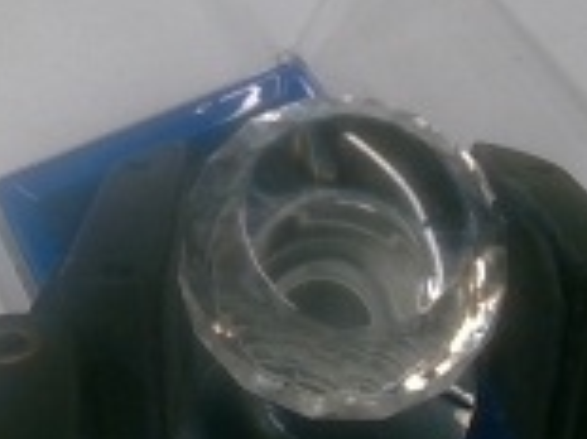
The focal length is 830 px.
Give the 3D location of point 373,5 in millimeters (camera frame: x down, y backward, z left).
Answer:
(-65, -248, -24)

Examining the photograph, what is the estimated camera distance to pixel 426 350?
0.288 feet

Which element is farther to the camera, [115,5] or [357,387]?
[115,5]

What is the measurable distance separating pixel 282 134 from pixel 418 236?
20mm

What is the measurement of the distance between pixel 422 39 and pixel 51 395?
198mm

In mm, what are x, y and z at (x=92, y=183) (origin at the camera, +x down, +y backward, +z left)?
(-9, -193, 48)

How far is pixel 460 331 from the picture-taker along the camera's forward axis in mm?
89

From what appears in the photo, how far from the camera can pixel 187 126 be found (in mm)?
203

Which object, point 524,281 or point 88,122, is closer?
point 524,281

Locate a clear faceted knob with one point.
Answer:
(335,255)

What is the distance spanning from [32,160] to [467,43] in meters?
0.129

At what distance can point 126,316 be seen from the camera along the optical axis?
77 mm

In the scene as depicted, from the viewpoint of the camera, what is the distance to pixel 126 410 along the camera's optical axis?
7.9cm

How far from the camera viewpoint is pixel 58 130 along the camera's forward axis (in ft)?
0.710

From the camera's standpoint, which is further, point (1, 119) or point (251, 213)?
point (1, 119)

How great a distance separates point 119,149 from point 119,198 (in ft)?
0.354

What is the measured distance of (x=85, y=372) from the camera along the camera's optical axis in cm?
7.7

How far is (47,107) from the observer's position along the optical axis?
8.64 inches
